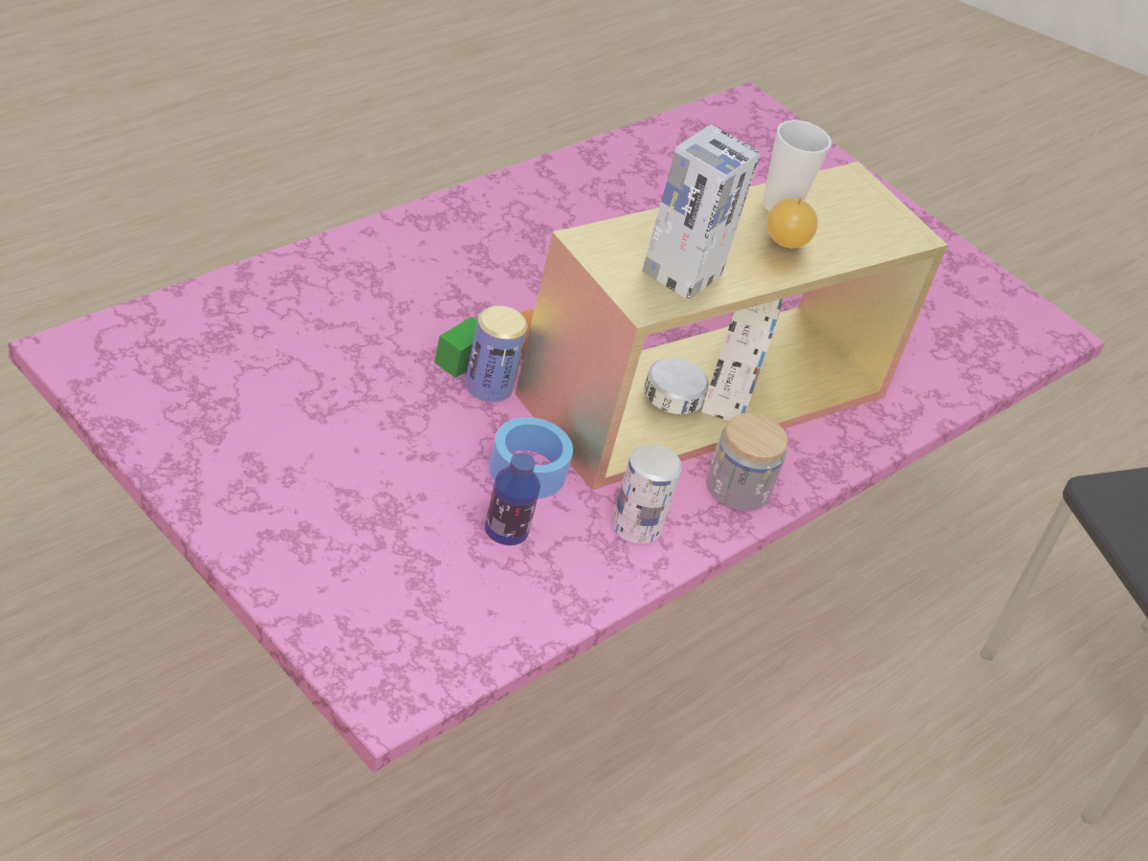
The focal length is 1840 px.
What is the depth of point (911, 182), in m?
4.70
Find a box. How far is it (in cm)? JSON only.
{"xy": [699, 210], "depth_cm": 219.6}
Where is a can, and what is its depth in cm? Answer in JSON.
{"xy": [496, 354], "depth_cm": 242.4}
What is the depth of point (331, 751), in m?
3.08
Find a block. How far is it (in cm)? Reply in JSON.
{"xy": [456, 347], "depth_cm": 248.0}
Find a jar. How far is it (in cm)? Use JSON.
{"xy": [747, 462], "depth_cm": 236.8}
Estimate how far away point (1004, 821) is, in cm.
324.6
